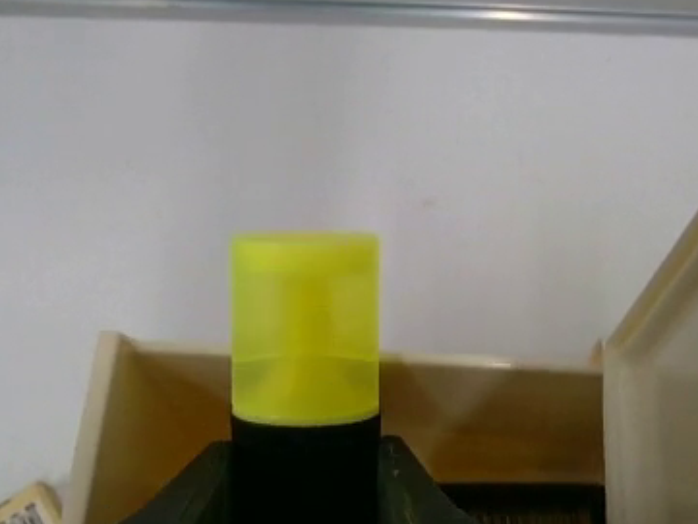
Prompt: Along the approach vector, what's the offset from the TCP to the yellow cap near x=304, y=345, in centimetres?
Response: 0.5 cm

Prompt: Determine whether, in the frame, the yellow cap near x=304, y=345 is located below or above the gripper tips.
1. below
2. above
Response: 2.

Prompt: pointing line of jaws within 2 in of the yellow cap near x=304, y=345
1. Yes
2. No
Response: 1.

